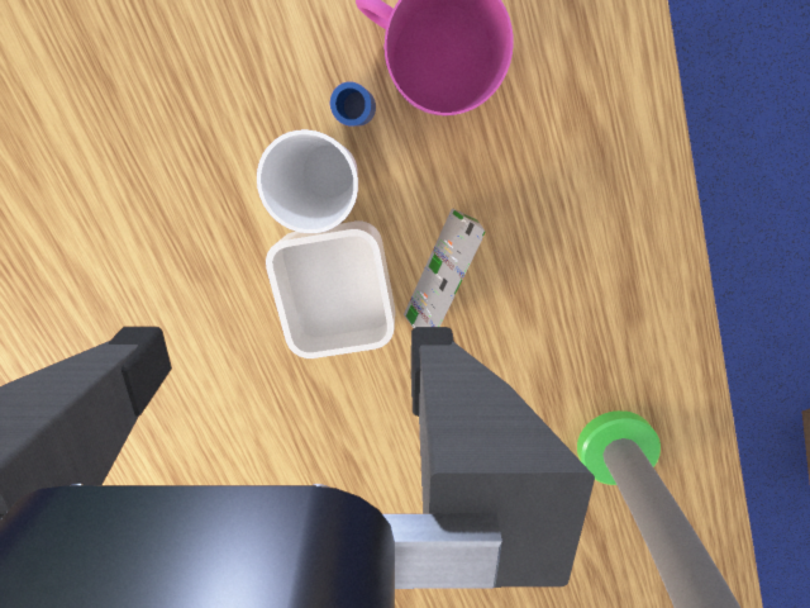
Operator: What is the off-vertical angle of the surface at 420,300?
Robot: 23 deg
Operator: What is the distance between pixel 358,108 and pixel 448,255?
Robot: 16.2 centimeters
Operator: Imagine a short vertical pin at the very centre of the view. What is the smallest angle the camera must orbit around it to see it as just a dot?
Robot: 19 deg
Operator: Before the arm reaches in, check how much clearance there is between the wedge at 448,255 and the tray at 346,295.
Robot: 0.9 centimeters
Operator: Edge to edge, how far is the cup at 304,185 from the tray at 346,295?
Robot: 2.0 centimeters
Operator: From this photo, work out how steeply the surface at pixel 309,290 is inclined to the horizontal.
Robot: 0 deg
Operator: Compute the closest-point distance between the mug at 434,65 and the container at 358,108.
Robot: 2.3 centimeters
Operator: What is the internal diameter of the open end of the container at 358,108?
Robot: 2.5 centimeters
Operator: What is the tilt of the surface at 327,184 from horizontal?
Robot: 0 deg
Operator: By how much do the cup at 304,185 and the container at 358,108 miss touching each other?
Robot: 1.5 centimeters
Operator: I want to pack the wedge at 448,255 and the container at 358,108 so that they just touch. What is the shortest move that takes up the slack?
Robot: 11.5 centimeters
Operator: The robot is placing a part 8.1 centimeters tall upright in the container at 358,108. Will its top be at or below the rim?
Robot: No
